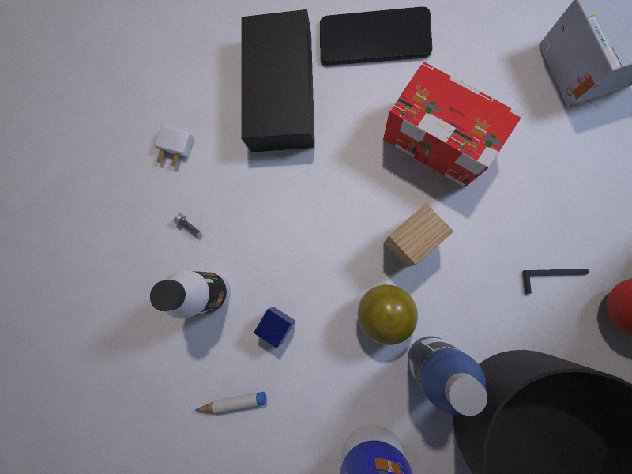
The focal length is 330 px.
Q: Which of the marker at column 235, row 403 and the bottle at column 190, row 294 is the camera farther from?
A: The marker.
Q: How far off is the spot at column 303, row 298 from whoever took this picture?
A: Roughly 42.3 cm.
Q: Depth-wise, which is further back, the hex key at column 549, row 272 or the spot at column 99, row 141?
A: The spot at column 99, row 141.
Q: Tell me the distance between the spot at column 629, row 280 and the hex key at column 549, row 272.
A: Roughly 7.1 cm.
Q: Which one is farther, camera-wise: the spot at column 249, row 35 or the spot at column 133, row 47?
A: The spot at column 133, row 47.
Q: Distance between the bottle at column 190, row 294 and the spot at column 133, row 47 please
A: Roughly 40.2 cm.
Q: Camera-to-spot at column 487, row 20 range?
A: Roughly 44.5 cm.
Q: Could you tell me how far apart the spot at column 303, row 298 and the marker at column 235, row 403 really are?
A: Roughly 14.8 cm.
